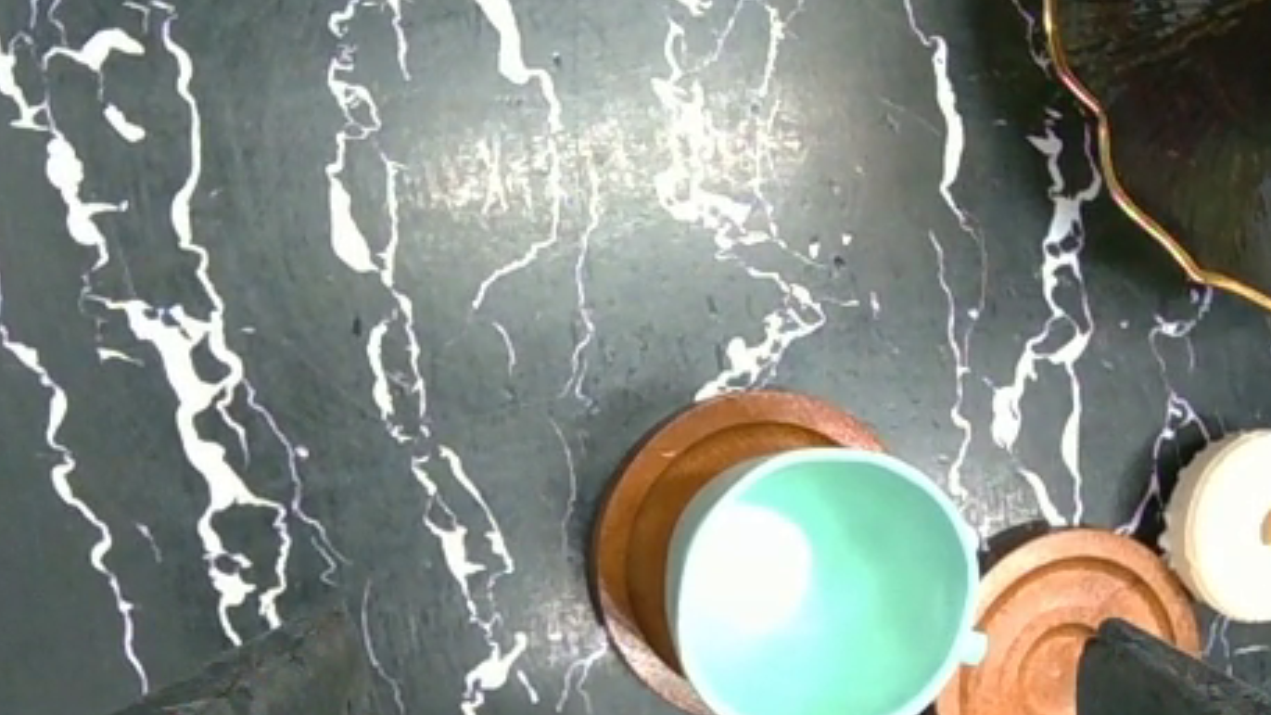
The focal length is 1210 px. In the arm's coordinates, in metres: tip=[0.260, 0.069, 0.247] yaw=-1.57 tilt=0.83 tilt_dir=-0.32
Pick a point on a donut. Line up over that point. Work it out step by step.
Donut: at (1252, 541)
Spot straight below the gripper: (477, 471)
Gap right in the image ≈ 0.267 m
Gap up in the image ≈ -0.029 m
Image right, in the arm's axes = (cos(yaw), sin(yaw)) = (cos(-1.57), sin(-1.57)) = (0.001, -1.000)
Image up, in the arm's axes = (-sin(yaw), cos(yaw)) = (1.000, 0.001)
Move = gap right × image right + gap up × image up = 0.267 × (0.001, -1.000) + (-0.029) × (1.000, 0.001) = (-0.029, -0.267) m
Goal = tip + move = (0.260, 0.069) + (-0.029, -0.267) = (0.231, -0.198) m
Distance to move = √((-0.029)² + (-0.267)²) = 0.269 m
Lined up to begin with (within 0.02 m)? 0.269 ≥ 0.02, so no
